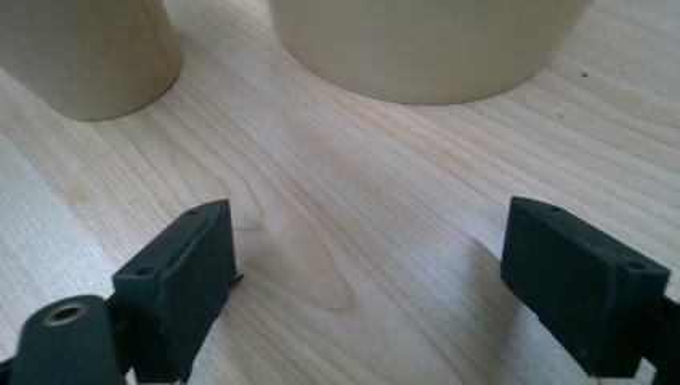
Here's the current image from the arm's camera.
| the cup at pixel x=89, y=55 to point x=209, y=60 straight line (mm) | 46 |
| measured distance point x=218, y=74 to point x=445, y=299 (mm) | 118 |
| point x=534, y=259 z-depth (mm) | 75 |
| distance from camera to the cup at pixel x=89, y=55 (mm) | 107 |
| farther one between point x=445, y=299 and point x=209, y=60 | point x=209, y=60 |
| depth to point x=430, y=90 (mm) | 126 |
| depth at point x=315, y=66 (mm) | 136 |
